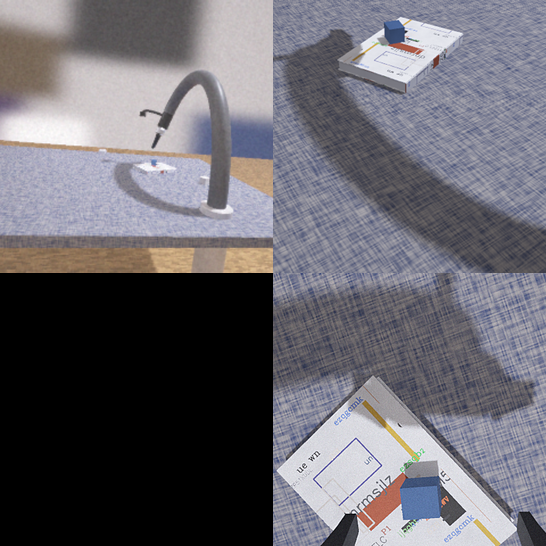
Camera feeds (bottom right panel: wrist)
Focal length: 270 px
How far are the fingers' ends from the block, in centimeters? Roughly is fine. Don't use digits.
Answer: six centimetres
